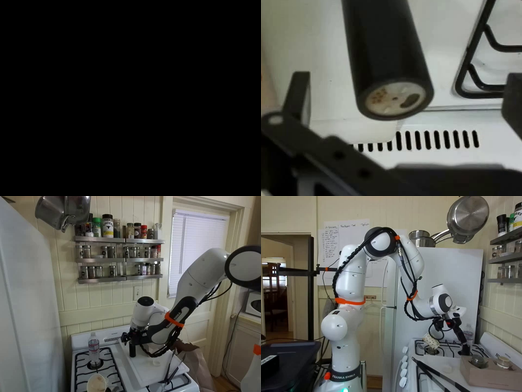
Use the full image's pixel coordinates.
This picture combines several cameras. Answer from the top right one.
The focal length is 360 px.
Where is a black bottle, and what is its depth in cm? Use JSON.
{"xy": [382, 35], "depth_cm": 17.8}
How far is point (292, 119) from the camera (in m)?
0.115
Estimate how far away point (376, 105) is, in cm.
17.8
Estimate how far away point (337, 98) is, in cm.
32.9
